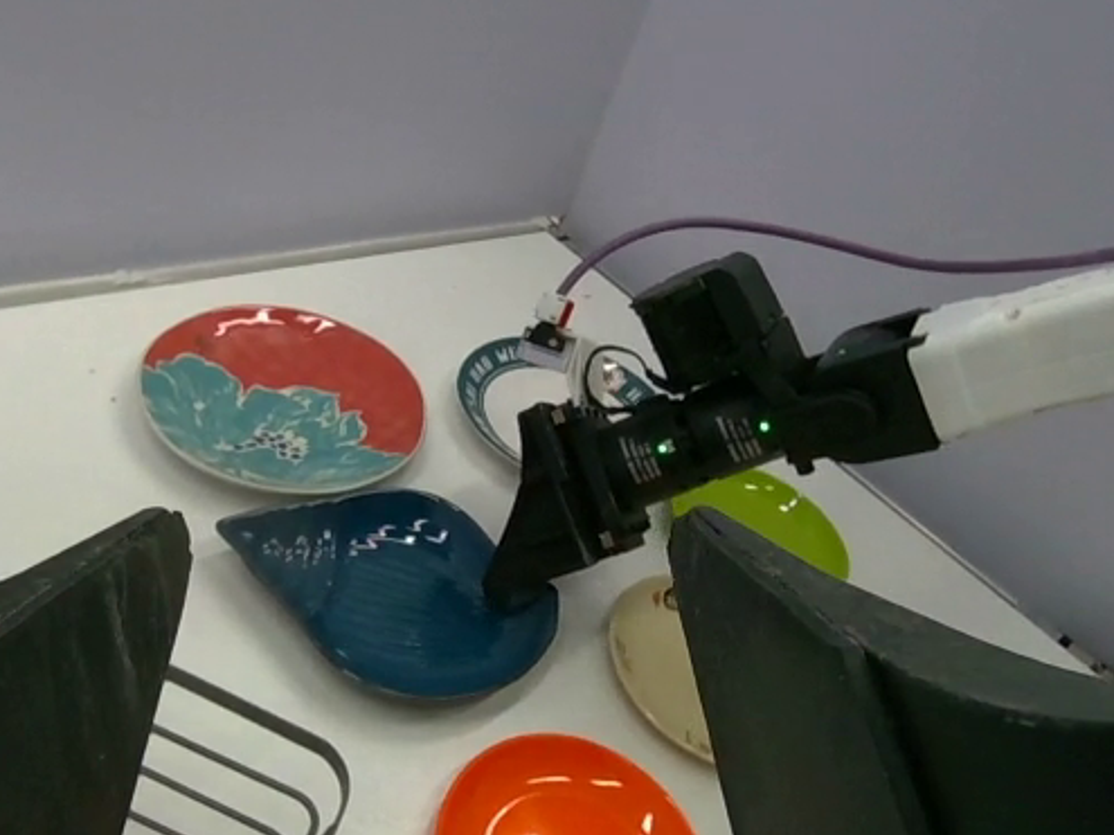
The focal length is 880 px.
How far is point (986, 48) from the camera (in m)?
0.709
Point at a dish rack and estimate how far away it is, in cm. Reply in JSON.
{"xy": [239, 804], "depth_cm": 43.6}
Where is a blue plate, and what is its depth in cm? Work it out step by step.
Location: (379, 570)
Edge pixels: (305, 504), (507, 683)
Size in pixels = √((507 - 305)² + (683 - 504)²) = 270 px
Physical size ≈ 17.1 cm
Distance = focal length · physical size / size in pixels = 880 · 17.1 / 270 = 55.7 cm
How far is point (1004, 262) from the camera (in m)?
0.728
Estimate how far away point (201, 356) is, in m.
0.673
